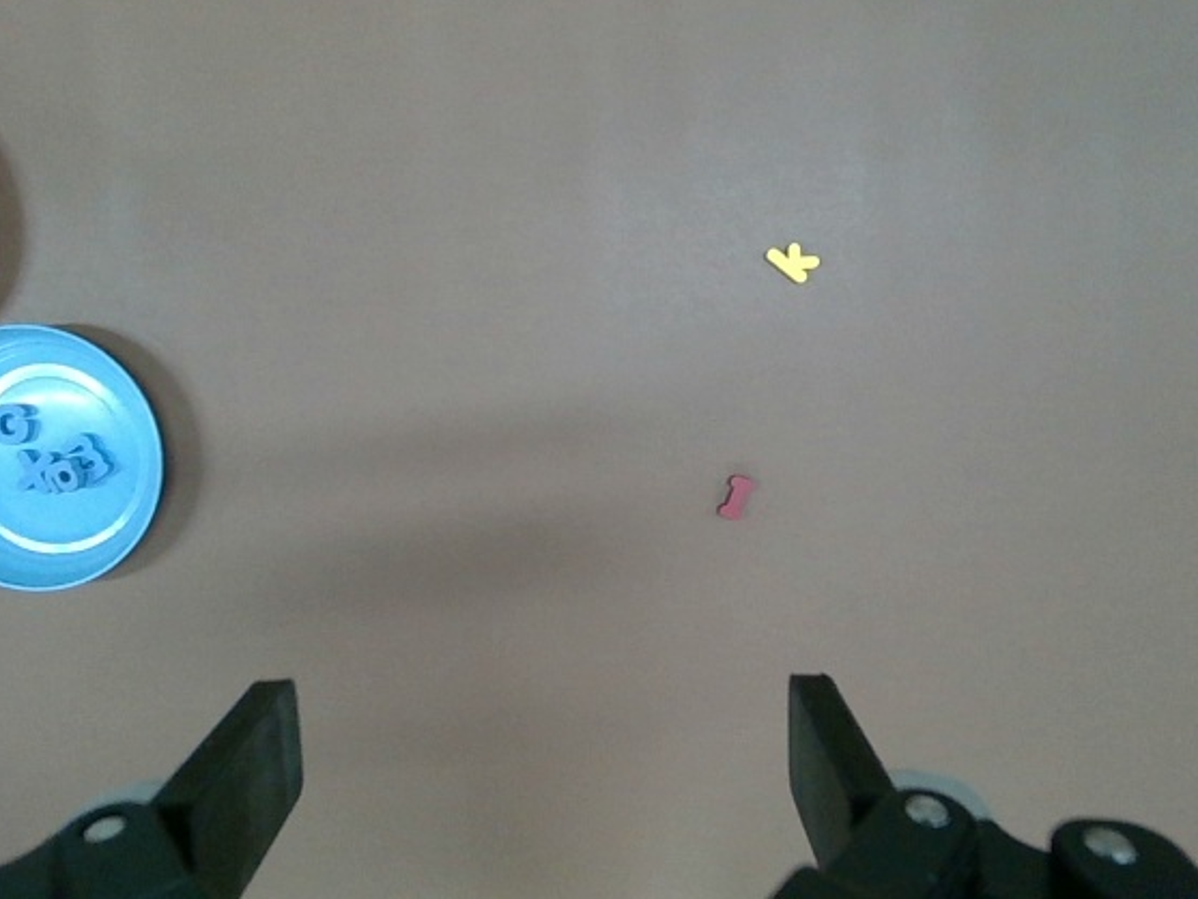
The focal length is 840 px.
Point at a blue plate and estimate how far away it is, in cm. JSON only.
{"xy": [33, 437], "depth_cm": 61.8}
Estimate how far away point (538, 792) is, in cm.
64.1
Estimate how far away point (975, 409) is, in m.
0.603
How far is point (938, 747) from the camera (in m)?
0.626
